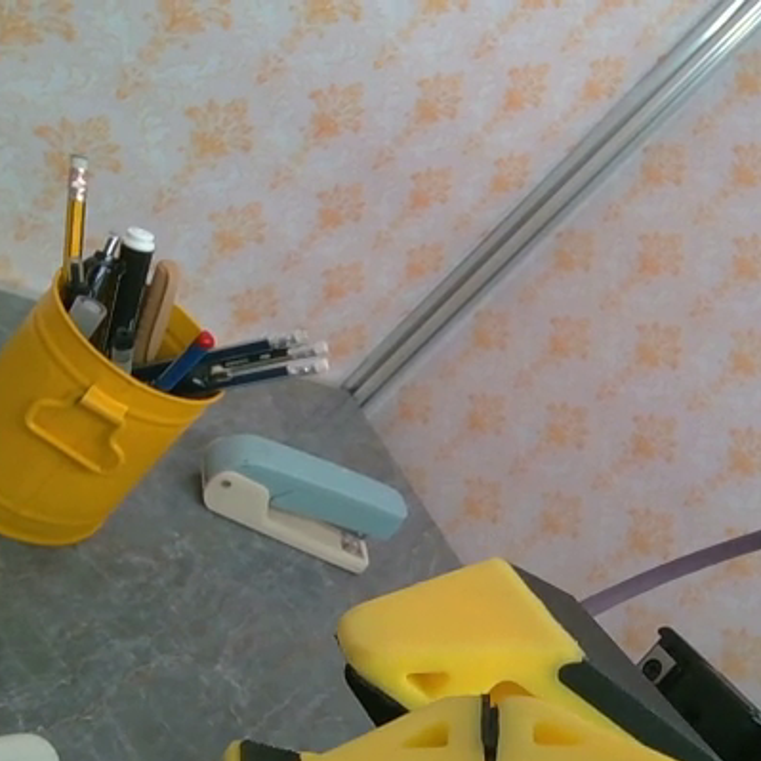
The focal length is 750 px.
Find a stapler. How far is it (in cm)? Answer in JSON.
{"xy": [309, 504], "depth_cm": 53.1}
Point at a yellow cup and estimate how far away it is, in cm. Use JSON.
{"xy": [56, 433], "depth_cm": 34.0}
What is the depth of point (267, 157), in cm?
57.9
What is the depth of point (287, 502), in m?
0.52
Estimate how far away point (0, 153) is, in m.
0.46
